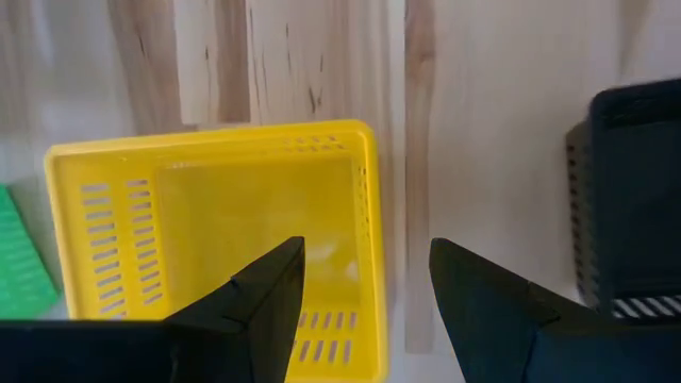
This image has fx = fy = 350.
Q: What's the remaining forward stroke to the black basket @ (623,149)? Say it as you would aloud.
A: three inches
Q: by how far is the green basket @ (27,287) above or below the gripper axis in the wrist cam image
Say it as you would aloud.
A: three inches down
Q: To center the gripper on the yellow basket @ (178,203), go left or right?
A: left
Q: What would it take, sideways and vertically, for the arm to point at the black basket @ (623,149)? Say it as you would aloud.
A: five inches to the right, one inch up
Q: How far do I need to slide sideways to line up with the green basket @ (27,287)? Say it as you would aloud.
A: eight inches to the left
